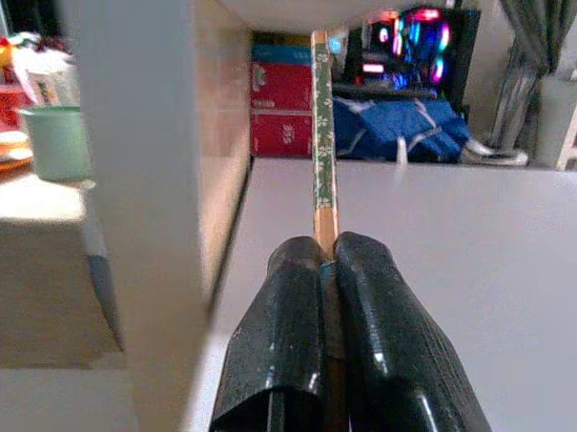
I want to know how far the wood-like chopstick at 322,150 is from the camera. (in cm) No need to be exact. 12 centimeters.
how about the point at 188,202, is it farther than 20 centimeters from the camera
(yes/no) Yes.
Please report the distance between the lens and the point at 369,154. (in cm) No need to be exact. 88 centimeters.
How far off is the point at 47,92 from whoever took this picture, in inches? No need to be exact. 25 inches.
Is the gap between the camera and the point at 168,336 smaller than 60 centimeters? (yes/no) Yes.
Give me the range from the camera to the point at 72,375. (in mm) 442 millimeters.
